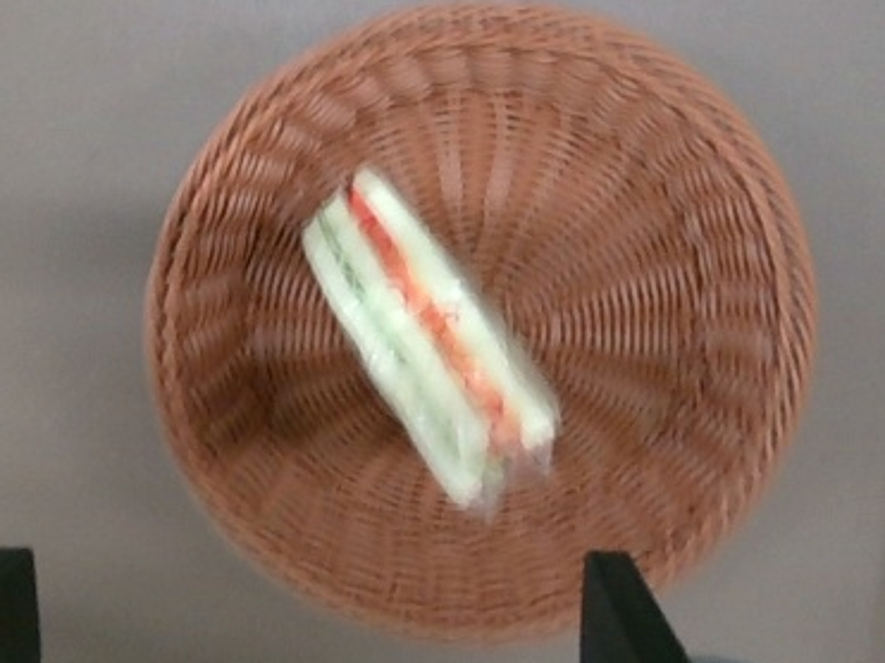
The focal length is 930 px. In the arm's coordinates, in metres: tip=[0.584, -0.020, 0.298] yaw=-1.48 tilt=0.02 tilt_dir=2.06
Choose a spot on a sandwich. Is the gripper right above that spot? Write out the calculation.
Sandwich: pixel (428, 342)
Spot straight below the gripper: (365, 297)
Offset right in the image ≈ 0.026 m
Offset up in the image ≈ -0.013 m
Image right, in the arm's axes = (cos(yaw), sin(yaw)) = (cos(-1.48), sin(-1.48)) = (0.091, -0.996)
Image up, in the arm's axes = (-sin(yaw), cos(yaw)) = (0.996, 0.091)
Move = offset right × image right + offset up × image up = 0.026 × (0.091, -0.996) + (-0.013) × (0.996, 0.091) = (-0.011, -0.027) m
Goal = tip + move = (0.584, -0.020) + (-0.011, -0.027) = (0.573, -0.047) m
Length of the move = √((-0.011)² + (-0.027)²) = 0.029 m
Lined up (within 0.02 m)? 0.029 ≥ 0.02, so no
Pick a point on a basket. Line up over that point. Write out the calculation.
Basket: pixel (666, 230)
Spot straight below the gripper: (365, 297)
Offset right in the image ≈ 0.140 m
Offset up in the image ≈ 0.019 m
Image right, in the arm's axes = (cos(yaw), sin(yaw)) = (cos(-1.48), sin(-1.48)) = (0.091, -0.996)
Image up, in the arm's axes = (-sin(yaw), cos(yaw)) = (0.996, 0.091)
Move = offset right × image right + offset up × image up = 0.140 × (0.091, -0.996) + 0.019 × (0.996, 0.091) = (0.032, -0.138) m
Goal = tip + move = (0.584, -0.020) + (0.032, -0.138) = (0.616, -0.158) m
Length of the move = √(0.032² + (-0.138)²) = 0.142 m
Lined up already (within 0.02 m)? 0.142 ≥ 0.02, so no
